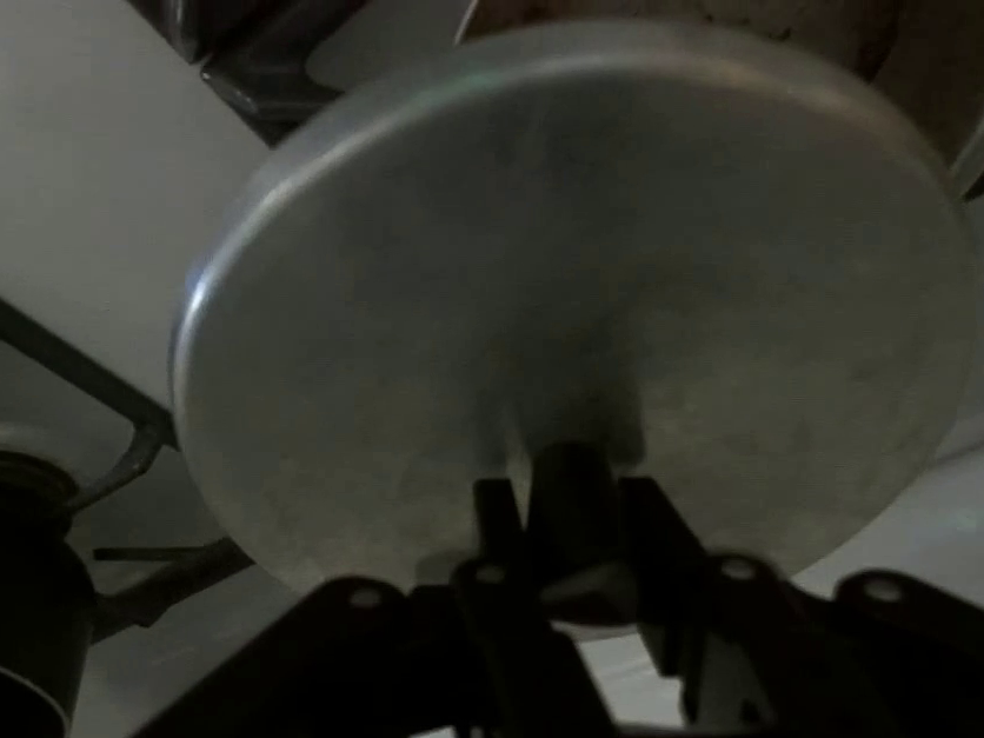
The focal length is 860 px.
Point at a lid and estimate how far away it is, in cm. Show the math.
Position in the image: (576, 276)
Opposite edges: (180, 315), (974, 285)
Span in the image = √((974 - 180)² + (315 - 285)²) = 795 px
Real span ≈ 13.5 cm
Depth = focal length × real span / span in the image = 860 × 13.5 / 795 = 14.6 cm
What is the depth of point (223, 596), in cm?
55.4
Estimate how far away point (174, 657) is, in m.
0.61
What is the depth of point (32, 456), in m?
0.47
